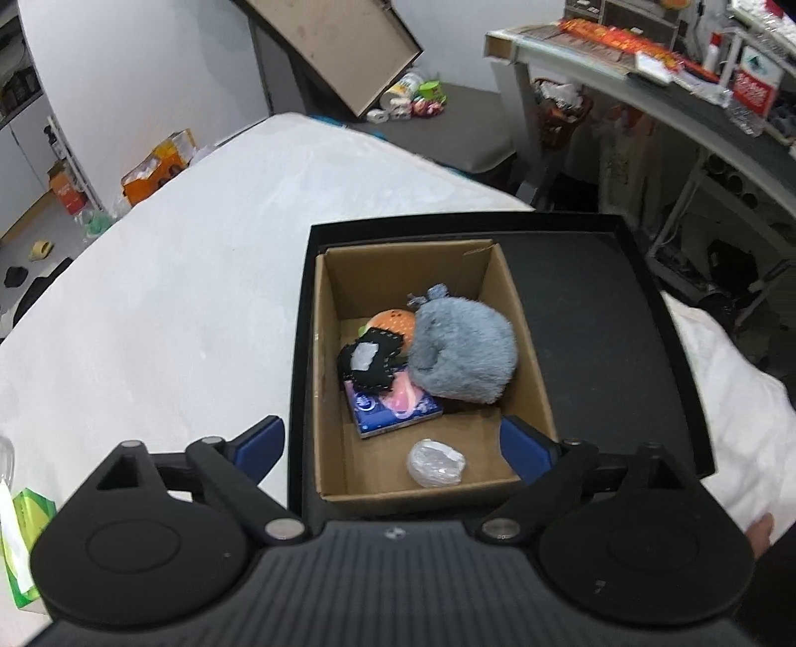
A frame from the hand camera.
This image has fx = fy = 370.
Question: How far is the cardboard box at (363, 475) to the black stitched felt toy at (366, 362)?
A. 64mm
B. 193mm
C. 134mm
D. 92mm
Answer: D.

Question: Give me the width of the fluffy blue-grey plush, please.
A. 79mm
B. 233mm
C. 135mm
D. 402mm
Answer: A.

